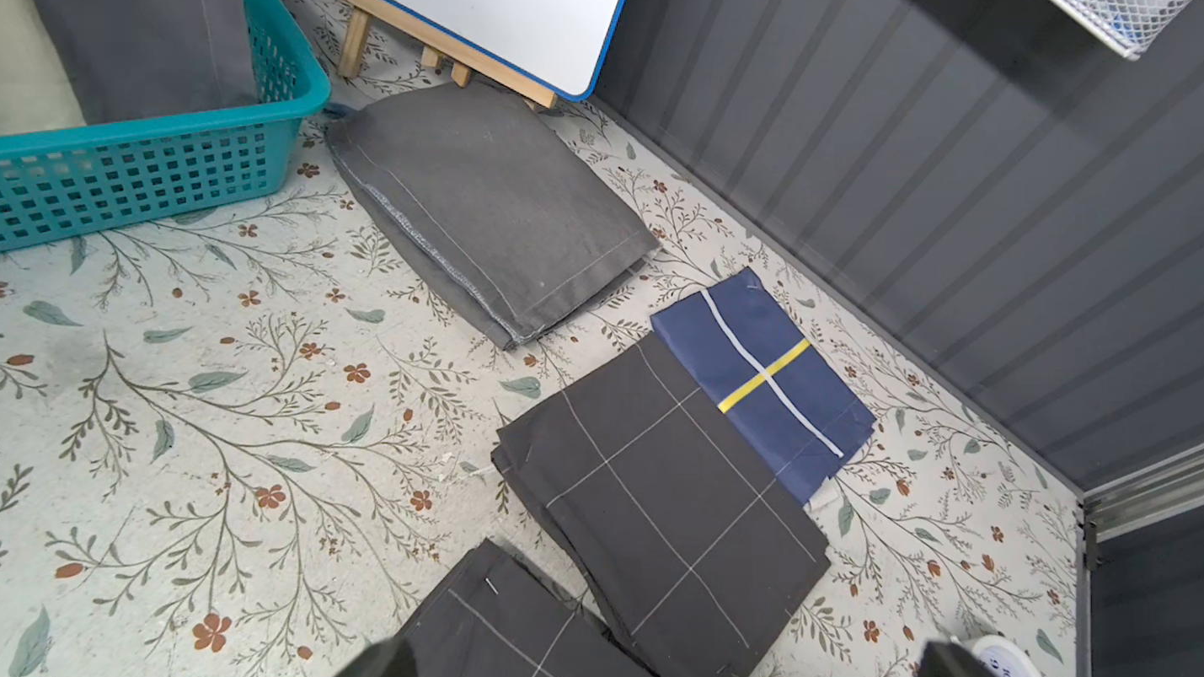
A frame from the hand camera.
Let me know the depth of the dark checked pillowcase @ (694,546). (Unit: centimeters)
That's 42.8cm.
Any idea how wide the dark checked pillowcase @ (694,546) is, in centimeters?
It's about 23.6cm across.
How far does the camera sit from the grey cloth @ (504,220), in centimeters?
That's 50.0cm.
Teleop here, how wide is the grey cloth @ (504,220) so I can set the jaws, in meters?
About 0.180m across.
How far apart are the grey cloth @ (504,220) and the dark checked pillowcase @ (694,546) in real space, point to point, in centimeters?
Around 30.4cm, point to point.
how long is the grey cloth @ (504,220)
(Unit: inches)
Approximately 10.1in.
